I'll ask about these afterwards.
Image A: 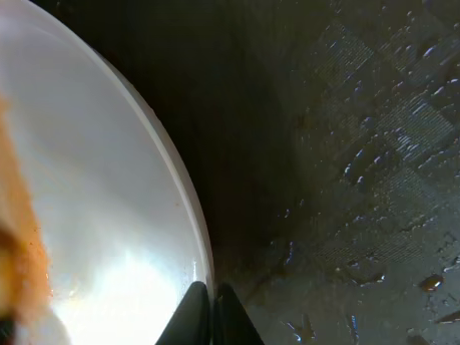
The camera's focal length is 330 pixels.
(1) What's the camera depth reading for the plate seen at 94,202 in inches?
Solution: 4.4 inches.
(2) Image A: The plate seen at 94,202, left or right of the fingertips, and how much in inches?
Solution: Left by 1.6 inches.
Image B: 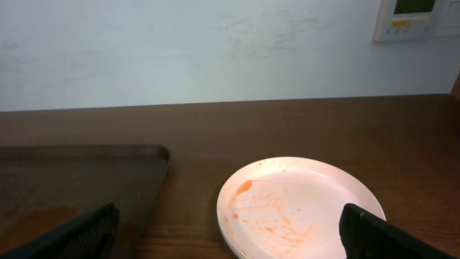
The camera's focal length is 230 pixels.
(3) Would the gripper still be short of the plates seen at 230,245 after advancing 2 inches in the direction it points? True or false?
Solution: True.
